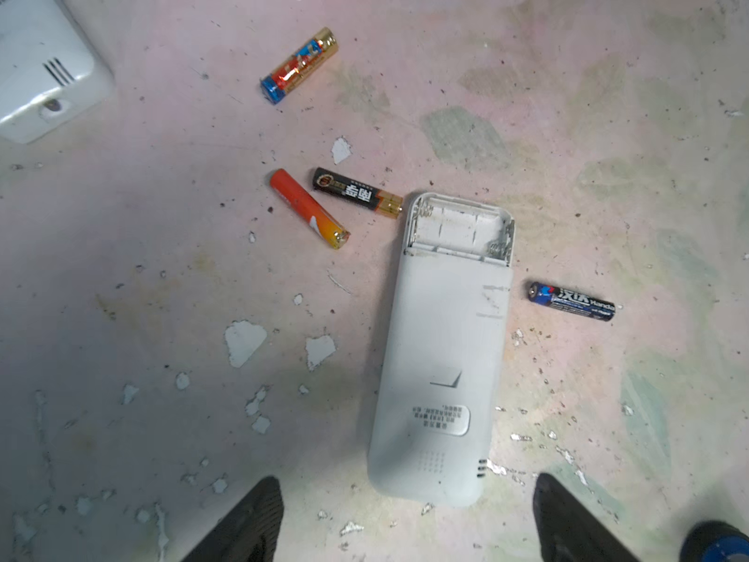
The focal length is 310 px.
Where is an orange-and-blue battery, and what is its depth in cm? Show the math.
Pixel: (320, 48)
Edges: (265, 94), (334, 37)
Size in pixels = sqrt((334 - 265)**2 + (94 - 37)**2) = 89 px
True size ~ 4.4 cm
Distance = focal length * true size / size in pixels = 310 * 4.4 / 89 = 15.3 cm
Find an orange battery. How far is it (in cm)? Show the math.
Pixel: (305, 205)
Edges: (273, 174), (344, 243)
Size in pixels = sqrt((344 - 273)**2 + (243 - 174)**2) = 99 px
True size ~ 4.4 cm
Distance = focal length * true size / size in pixels = 310 * 4.4 / 99 = 13.8 cm
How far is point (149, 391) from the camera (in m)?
0.145
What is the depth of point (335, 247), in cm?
15.1
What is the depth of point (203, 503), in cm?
14.4
